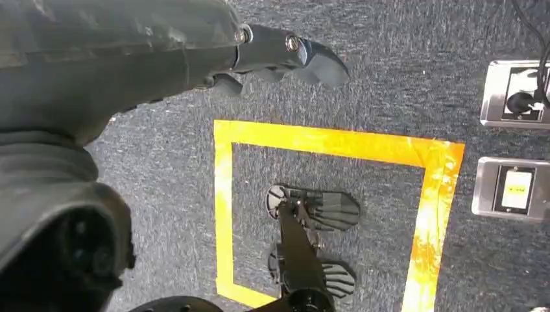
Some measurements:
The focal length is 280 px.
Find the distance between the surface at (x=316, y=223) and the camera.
0.658 m
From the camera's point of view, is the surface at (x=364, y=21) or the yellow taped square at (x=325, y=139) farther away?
The yellow taped square at (x=325, y=139)
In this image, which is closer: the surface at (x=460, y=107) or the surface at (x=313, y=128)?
The surface at (x=460, y=107)
